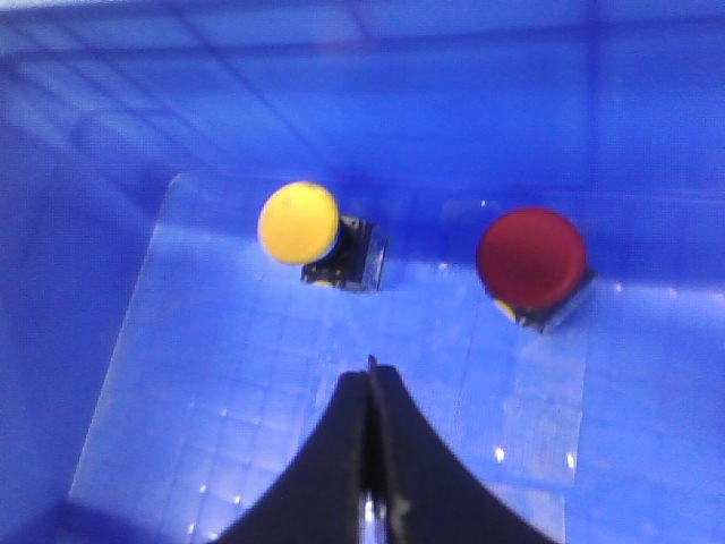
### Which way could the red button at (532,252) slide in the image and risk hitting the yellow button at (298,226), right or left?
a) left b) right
a) left

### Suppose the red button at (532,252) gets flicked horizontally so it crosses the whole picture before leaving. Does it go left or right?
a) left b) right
a) left

